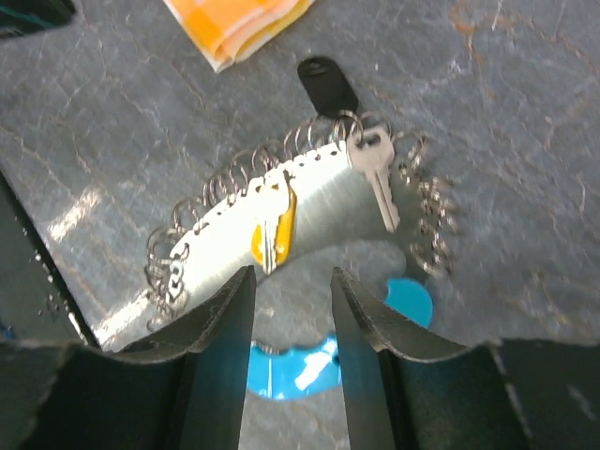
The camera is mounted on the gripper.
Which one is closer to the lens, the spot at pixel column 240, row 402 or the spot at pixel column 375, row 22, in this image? Of the spot at pixel column 240, row 402 and the spot at pixel column 375, row 22, the one in front from the camera's view is the spot at pixel column 240, row 402.
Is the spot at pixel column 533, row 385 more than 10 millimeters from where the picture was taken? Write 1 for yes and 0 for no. 1
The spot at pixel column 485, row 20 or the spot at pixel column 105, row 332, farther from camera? Of the two, the spot at pixel column 485, row 20 and the spot at pixel column 105, row 332, the farther is the spot at pixel column 105, row 332.
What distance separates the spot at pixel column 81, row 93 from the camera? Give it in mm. The picture puts the spot at pixel column 81, row 93 at a depth of 250 millimeters.
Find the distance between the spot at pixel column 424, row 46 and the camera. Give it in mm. The distance from the camera to the spot at pixel column 424, row 46 is 186 millimeters.
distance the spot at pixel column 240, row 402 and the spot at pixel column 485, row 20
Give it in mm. Taking depth into account, the spot at pixel column 240, row 402 and the spot at pixel column 485, row 20 are 201 millimeters apart.
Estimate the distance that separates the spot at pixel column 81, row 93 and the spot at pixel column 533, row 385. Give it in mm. The spot at pixel column 533, row 385 lies at a distance from the spot at pixel column 81, row 93 of about 297 millimeters.
